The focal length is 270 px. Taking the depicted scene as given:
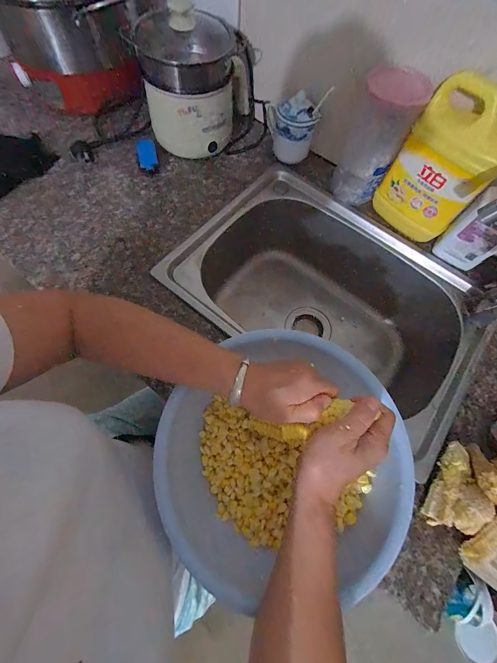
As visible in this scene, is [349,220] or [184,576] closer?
[184,576]

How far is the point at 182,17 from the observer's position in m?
0.444

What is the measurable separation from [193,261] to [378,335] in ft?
1.451

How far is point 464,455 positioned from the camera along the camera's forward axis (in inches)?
14.61

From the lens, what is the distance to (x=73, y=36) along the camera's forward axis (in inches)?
20.89

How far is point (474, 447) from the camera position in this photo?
39.2cm

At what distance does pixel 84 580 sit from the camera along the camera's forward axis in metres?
0.184

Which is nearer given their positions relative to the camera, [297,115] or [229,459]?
[229,459]

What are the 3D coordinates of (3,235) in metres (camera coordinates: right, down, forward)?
(-0.438, -0.172, 0.491)

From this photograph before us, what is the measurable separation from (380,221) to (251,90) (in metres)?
0.396

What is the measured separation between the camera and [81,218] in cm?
51.5

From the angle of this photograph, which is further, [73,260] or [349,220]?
[349,220]

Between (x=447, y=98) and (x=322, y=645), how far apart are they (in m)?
0.636

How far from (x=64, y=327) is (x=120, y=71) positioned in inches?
23.06

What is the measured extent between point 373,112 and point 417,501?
0.609 m

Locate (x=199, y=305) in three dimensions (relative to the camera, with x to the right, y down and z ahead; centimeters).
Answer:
(-8.4, -4.4, 46.4)

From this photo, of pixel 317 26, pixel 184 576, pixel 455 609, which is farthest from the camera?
pixel 455 609

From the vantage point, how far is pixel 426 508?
1.182 ft

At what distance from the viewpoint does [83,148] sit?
561 millimetres

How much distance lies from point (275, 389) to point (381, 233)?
1.541ft

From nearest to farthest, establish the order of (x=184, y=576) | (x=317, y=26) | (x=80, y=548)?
(x=80, y=548)
(x=184, y=576)
(x=317, y=26)

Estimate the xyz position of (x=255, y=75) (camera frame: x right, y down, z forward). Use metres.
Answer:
(0.015, -0.539, 0.578)

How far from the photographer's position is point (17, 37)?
56.9 cm
